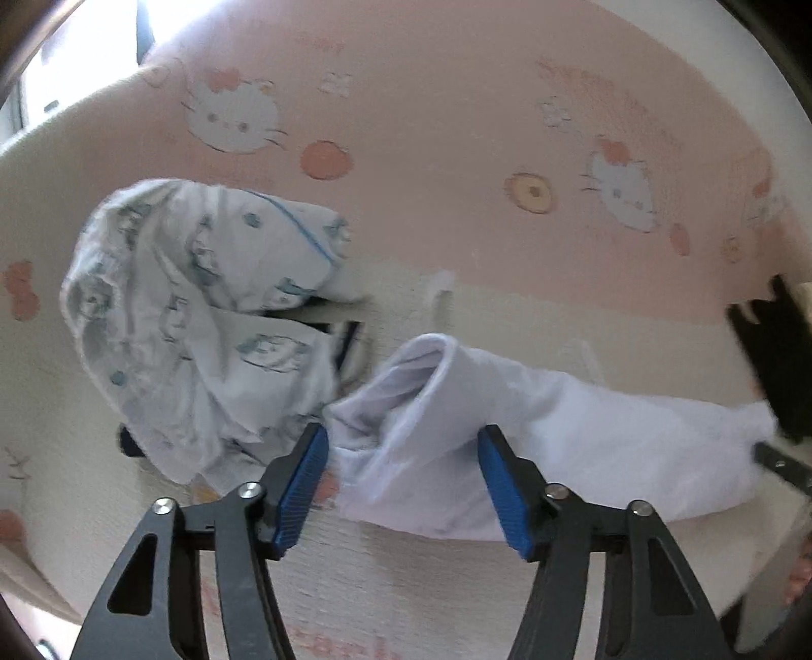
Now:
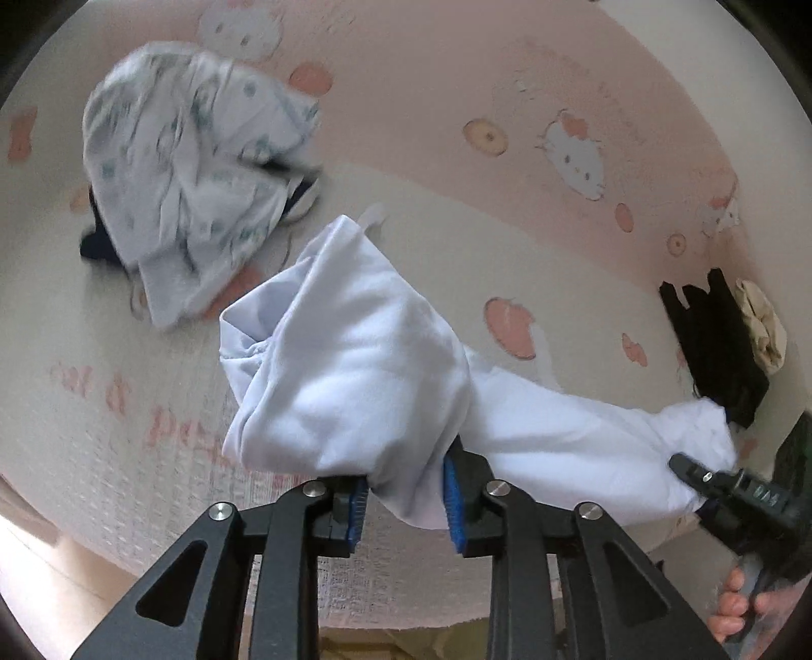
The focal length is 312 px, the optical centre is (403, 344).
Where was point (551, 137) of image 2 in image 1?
[595, 172]
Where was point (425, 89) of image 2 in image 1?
[451, 148]
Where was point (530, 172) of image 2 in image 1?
[583, 221]
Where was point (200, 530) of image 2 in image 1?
on the gripper
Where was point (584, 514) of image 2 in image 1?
on the gripper
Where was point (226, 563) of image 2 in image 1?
on the gripper
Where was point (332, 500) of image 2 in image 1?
on the gripper
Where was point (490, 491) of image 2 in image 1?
on the gripper
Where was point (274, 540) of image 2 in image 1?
on the gripper
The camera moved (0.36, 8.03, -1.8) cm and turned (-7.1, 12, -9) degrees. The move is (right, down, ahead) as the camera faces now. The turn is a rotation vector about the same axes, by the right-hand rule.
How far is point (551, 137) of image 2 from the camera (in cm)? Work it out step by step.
Match in image 1: (595, 172)
Lens distortion: too large to triangulate
Depth ≈ 36.5 cm
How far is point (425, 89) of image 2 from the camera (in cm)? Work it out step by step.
Match in image 1: (451, 148)
Lens distortion: too large to triangulate
Depth ≈ 33.5 cm
